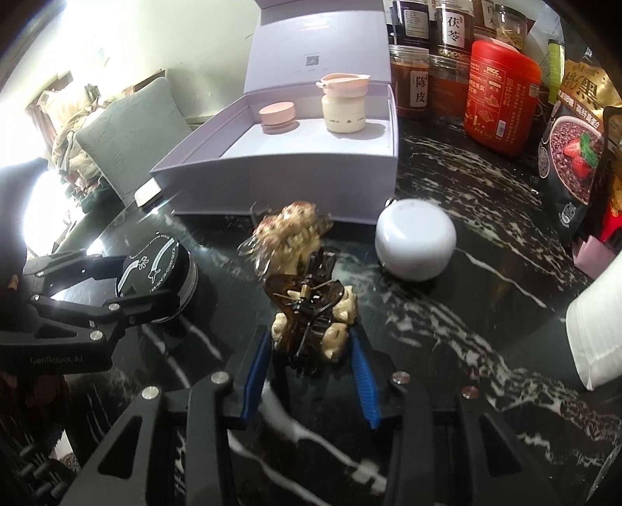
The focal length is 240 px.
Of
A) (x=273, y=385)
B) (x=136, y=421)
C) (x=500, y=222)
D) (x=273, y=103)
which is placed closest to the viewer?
(x=136, y=421)

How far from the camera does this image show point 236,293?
161 millimetres

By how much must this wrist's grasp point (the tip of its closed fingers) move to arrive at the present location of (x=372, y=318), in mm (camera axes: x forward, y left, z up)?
(6, -36, 7)

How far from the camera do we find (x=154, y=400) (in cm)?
5.9

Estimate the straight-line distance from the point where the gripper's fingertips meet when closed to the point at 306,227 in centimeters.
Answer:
6.1

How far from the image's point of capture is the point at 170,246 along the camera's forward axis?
0.153 meters

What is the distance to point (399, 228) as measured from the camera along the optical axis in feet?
0.410

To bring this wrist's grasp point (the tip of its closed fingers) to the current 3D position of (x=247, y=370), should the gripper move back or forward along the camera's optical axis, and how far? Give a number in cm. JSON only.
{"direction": "back", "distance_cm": 4.6}

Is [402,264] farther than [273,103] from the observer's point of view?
No

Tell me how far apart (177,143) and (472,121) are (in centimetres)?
94.7

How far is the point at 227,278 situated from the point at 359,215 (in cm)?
10.9

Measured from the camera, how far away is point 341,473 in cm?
8.8

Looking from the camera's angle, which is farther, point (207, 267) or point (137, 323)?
point (207, 267)

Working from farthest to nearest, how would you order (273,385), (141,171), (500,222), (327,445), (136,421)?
(141,171) > (500,222) > (273,385) > (327,445) > (136,421)

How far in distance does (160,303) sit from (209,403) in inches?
3.76

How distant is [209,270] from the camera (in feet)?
0.579

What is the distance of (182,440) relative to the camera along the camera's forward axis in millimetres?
107

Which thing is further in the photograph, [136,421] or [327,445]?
[327,445]

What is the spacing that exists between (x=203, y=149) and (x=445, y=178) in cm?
27.8

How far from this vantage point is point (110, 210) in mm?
703

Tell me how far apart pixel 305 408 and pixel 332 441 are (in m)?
0.023

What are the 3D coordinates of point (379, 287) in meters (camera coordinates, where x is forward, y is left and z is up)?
(0.146, -0.044, -0.012)

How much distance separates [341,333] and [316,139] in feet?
0.804

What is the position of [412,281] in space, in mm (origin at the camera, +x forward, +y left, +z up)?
(144, -66, -8)

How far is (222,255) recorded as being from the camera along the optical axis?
0.601 feet

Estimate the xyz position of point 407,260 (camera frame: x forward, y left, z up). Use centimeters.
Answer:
(12.2, -5.3, 0.5)

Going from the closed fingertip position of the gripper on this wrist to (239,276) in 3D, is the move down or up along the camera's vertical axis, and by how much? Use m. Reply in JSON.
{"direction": "up", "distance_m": 0.031}
